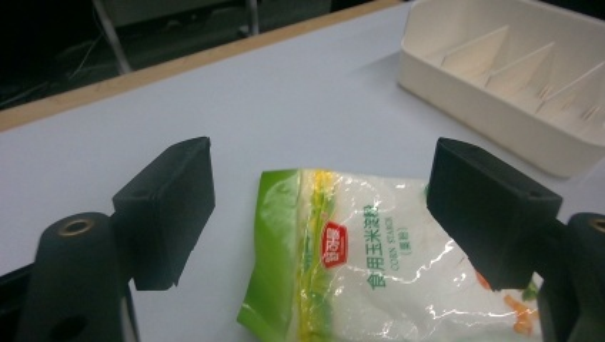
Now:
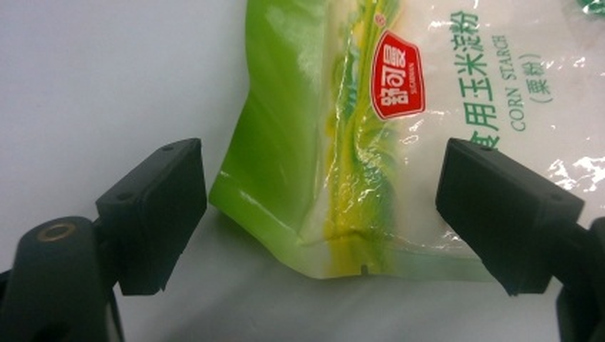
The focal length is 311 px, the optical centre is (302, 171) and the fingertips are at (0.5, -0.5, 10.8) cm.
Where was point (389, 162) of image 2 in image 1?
[329, 293]
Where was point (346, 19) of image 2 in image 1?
[305, 217]
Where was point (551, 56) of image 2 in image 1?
[412, 228]
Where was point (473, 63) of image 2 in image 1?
[373, 235]
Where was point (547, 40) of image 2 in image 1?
[411, 219]
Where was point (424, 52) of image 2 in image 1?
[349, 230]
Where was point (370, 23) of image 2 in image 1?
[318, 218]
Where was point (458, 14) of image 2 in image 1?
[367, 207]
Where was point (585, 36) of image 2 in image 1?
[428, 216]
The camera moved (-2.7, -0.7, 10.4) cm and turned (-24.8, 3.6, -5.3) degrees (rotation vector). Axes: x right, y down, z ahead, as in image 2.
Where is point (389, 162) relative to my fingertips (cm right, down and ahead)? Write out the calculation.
In image 1: (329, 293)
Lens distortion: small
Without the rotation = (329, 293) rotated by (24.8, -3.6, 5.3) degrees = (303, 154)
Parallax in x = 303 - 389 = -86 px
Pixels from centre = 303 - 302 = 1 px
Depth = (focal length * move right - pixels from centre * move ahead) / parallax = (311 * (-2.7) - 1 * 10.4) / (-86) = (-839.7 - 10.4) / (-86) = -850.1 / (-86) = 9.9 cm
Right of the camera = (x - centre x) * depth / focal length = (389 - 302) * 9.9 / 311 = 2.8 cm
Down from the camera = (y - centre y) * depth / focal length = (162 - 171) * 9.9 / 311 = -0.3 cm
Offset = (right, down, depth) - fingertips = (2.8, -0.3, 9.9) - (0.5, -0.5, 10.8) = (2.3, 0.2, -0.9) cm
If I closed now, would that point be between the fingertips? maybe
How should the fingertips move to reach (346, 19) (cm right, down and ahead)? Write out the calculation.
In image 1: (305, 217)
Lens distortion: small
Without the rotation = (305, 217) rotated by (24.8, -3.6, 5.3) degrees = (287, 79)
Parallax in y = 79 - 19 = 60 px
Pixels from centre = 79 - 171 = -92 px
Depth = (focal length * move down - pixels from centre * move ahead) / parallax = (311 * (-0.7) - (-92) * 10.4) / 60 = (-217.7 - (-956.8)) / 60 = 739.1 / 60 = 12.3 cm
Right of the camera = (x - centre x) * depth / focal length = (346 - 302) * 12.3 / 311 = 1.7 cm
Down from the camera = (y - centre y) * depth / focal length = (19 - 171) * 12.3 / 311 = -6.0 cm
Offset = (right, down, depth) - fingertips = (1.7, -6.0, 12.3) - (0.5, -0.5, 10.8) = (1.2, -5.5, 1.5) cm
If I closed now, would that point be between the fingertips? no
